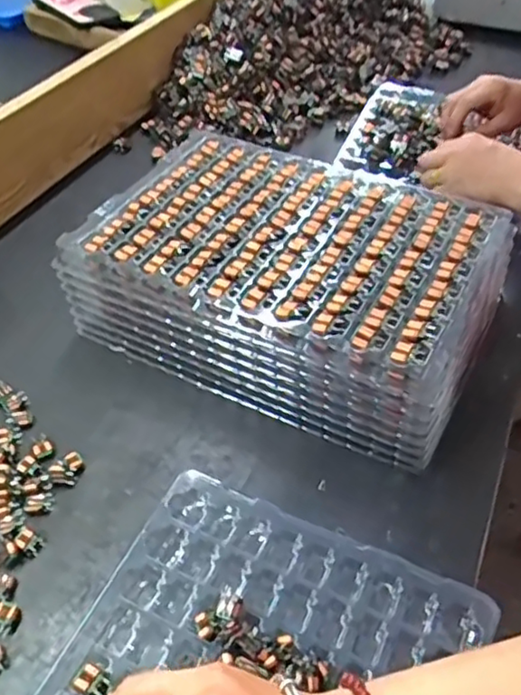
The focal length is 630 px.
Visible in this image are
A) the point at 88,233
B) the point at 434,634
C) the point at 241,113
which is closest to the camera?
the point at 434,634

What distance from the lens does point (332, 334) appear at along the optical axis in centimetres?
46.1

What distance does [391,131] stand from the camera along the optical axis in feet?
2.766

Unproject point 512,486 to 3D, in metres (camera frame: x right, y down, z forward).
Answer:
(0.525, 0.289, 1.302)

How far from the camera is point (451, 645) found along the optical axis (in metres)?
0.389

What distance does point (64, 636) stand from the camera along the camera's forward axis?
0.402 m

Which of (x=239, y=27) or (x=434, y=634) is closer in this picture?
(x=434, y=634)

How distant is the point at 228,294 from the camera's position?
494 mm

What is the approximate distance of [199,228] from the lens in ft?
1.835

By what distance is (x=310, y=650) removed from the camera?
0.383 meters

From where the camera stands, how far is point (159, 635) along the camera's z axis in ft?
1.303

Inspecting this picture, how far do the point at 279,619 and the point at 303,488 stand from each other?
100 mm

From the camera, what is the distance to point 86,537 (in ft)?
1.479

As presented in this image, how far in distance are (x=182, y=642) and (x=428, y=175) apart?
551 mm

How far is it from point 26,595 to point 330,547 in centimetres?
20.9

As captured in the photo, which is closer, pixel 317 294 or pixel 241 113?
pixel 317 294

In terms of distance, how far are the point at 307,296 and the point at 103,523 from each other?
23.0 cm

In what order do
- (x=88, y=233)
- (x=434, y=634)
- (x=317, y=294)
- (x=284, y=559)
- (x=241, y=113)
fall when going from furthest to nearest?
(x=241, y=113) → (x=88, y=233) → (x=317, y=294) → (x=284, y=559) → (x=434, y=634)

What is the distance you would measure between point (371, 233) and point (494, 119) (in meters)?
0.362

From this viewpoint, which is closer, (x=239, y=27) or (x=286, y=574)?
(x=286, y=574)

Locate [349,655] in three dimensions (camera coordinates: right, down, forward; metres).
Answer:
(0.055, 0.189, 0.381)

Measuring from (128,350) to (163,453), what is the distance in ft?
0.365

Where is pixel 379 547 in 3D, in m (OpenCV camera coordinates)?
(0.084, 0.141, 0.440)
